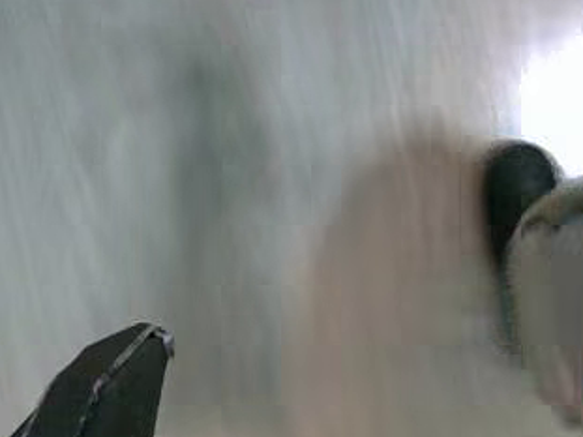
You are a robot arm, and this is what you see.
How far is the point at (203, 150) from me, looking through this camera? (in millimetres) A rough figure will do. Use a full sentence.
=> The point at (203, 150) has a depth from the camera of 655 millimetres.
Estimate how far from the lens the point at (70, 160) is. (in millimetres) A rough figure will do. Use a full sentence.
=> The photo places the point at (70, 160) at a depth of 690 millimetres.
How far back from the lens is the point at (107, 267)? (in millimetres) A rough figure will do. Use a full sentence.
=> The point at (107, 267) appears at a camera distance of 699 millimetres.
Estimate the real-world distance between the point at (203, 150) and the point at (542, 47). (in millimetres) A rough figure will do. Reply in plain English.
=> Straight-line distance, the point at (203, 150) to the point at (542, 47): 288 millimetres.
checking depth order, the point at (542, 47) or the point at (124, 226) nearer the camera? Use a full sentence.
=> Out of the point at (542, 47) and the point at (124, 226), closest to the camera is the point at (542, 47).
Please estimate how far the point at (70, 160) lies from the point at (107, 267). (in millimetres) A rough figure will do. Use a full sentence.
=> The direct distance between the point at (70, 160) and the point at (107, 267) works out to 100 millimetres.
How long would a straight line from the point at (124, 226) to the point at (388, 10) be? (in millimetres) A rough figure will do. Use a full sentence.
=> The segment joining the point at (124, 226) and the point at (388, 10) has a length of 294 millimetres.
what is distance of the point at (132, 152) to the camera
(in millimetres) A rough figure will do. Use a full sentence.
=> From the lens, the point at (132, 152) is about 674 millimetres away.
